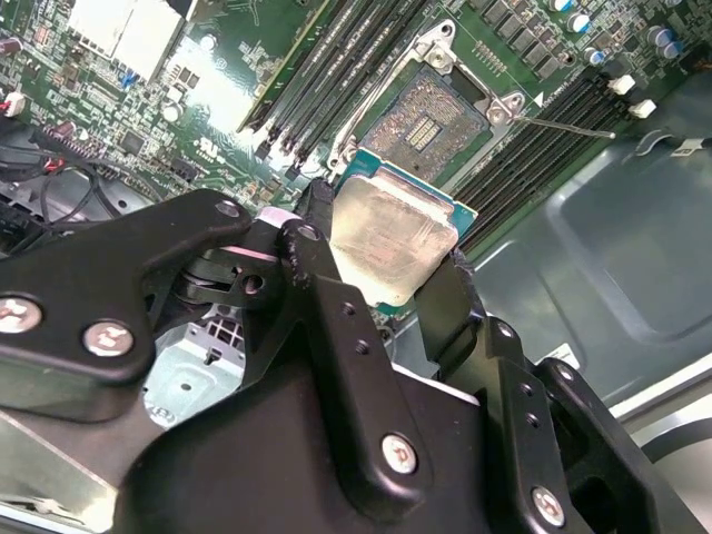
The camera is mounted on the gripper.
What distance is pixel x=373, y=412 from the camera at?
2.6 in
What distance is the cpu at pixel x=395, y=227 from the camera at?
5.7 in
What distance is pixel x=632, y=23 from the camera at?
8.8 in
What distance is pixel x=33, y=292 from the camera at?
2.4 in
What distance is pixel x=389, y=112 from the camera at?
9.8 in
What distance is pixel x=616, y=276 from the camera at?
8.3 in
